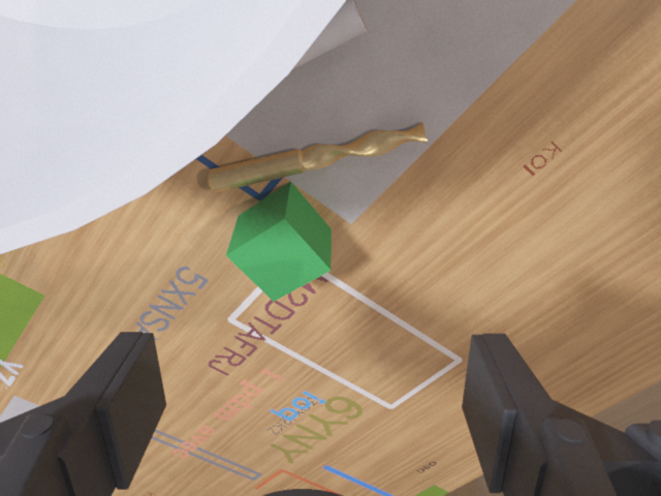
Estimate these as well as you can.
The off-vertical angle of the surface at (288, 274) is 90°.
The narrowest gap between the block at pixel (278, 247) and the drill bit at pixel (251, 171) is 0.5 centimeters.
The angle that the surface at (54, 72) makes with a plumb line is 10°.
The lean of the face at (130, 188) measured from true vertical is 90°.
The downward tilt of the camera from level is 54°.
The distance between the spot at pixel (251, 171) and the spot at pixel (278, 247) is 2.9 centimeters.
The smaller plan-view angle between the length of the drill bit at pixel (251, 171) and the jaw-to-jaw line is 14°.
